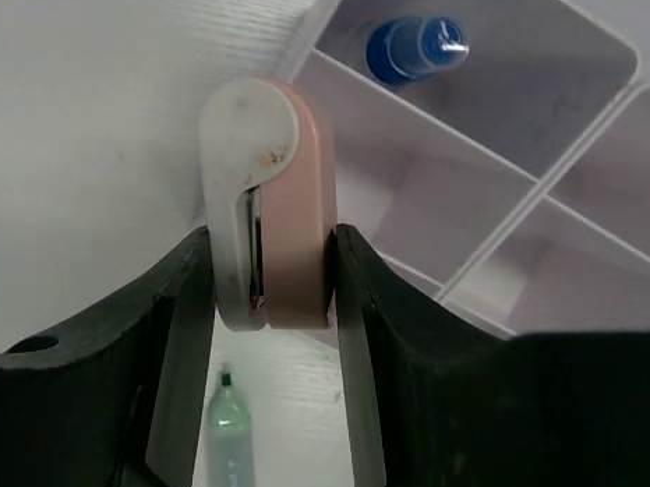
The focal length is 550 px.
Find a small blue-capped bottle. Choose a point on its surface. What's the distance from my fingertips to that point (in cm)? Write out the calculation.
Where the fingertips would meet: pixel (276, 237), depth ≈ 14.9 cm
Small blue-capped bottle: pixel (409, 49), depth ≈ 17.5 cm
Ahead = object depth − fingertip depth = 17.5 − 14.9 = 2.6 cm
Right of the fingertips ≈ 4.1 cm
Down from the fingertips ≈ -5.6 cm
Straight-line distance = √(ahead² + right² + down²) = √(2.6² + 4.1² + (-5.6)²) = 7.4 cm
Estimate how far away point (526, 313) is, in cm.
30.4
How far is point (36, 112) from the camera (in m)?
0.271
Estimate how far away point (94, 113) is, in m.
0.275
